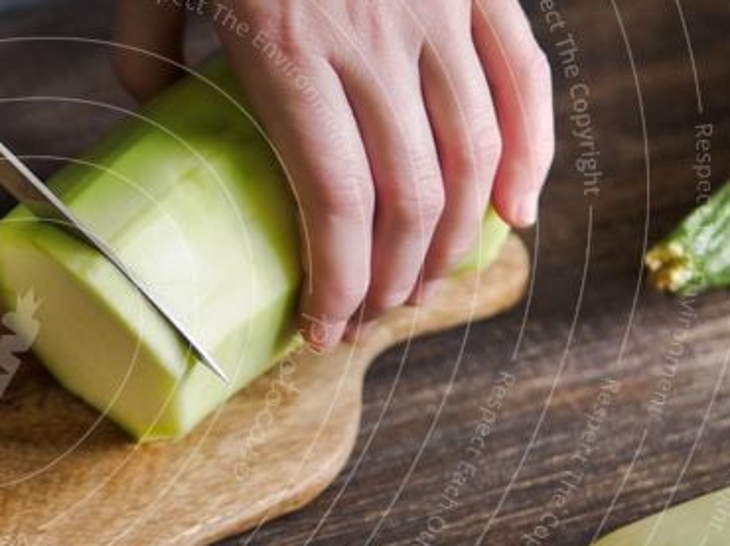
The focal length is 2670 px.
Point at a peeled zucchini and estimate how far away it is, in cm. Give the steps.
Position in the image: (178, 243)
Edges: (64, 385), (265, 136)
Size in the image = √((265 − 64)² + (385 − 136)²) = 320 px
Real size ≈ 8.8 cm
Depth = focal length × real size / size in the image = 2670 × 8.8 / 320 = 73.4 cm
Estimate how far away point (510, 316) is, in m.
0.81
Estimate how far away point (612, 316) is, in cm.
80.8
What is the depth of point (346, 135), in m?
0.73
